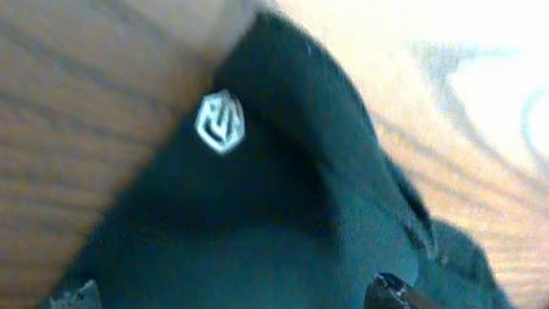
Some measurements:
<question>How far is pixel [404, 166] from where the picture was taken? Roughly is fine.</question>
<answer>7 in</answer>
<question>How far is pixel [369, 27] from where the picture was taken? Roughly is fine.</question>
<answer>7 in</answer>
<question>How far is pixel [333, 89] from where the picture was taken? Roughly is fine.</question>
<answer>6 in</answer>
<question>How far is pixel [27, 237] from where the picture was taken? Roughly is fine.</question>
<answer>3 in</answer>
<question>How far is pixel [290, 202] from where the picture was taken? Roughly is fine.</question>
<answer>5 in</answer>
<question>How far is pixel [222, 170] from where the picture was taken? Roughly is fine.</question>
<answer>5 in</answer>
